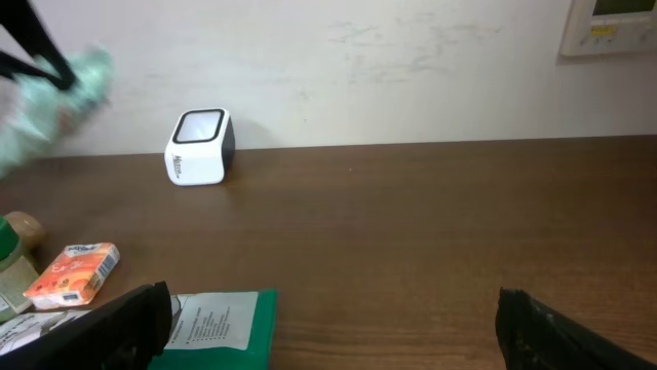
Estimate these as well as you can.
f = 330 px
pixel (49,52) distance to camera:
252 millimeters.
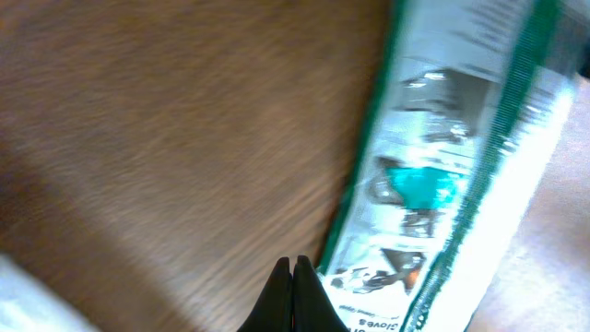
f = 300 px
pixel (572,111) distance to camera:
192 millimeters.
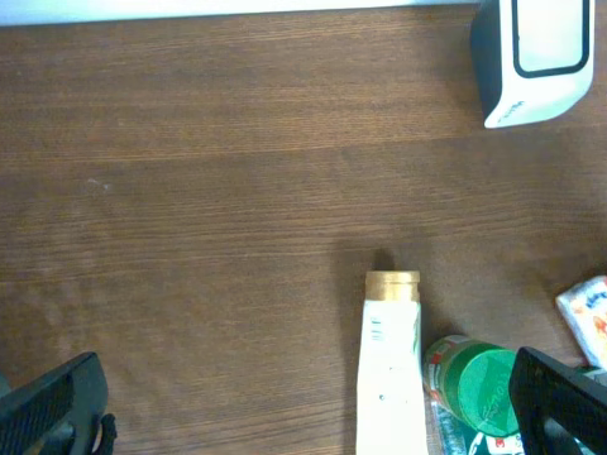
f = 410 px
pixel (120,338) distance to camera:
377 millimeters.
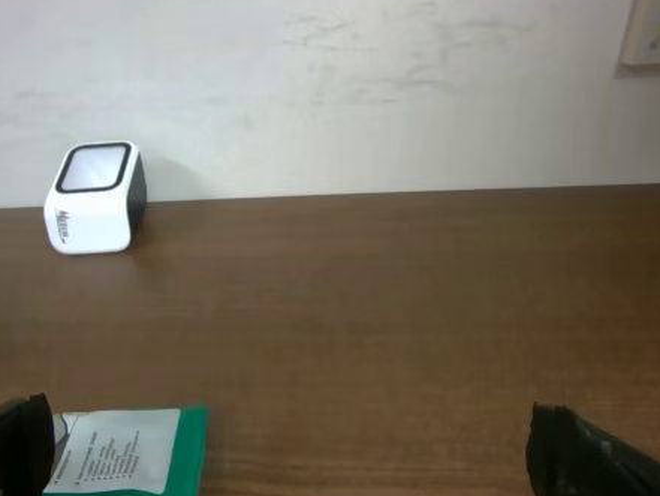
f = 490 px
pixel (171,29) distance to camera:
529 millimeters.
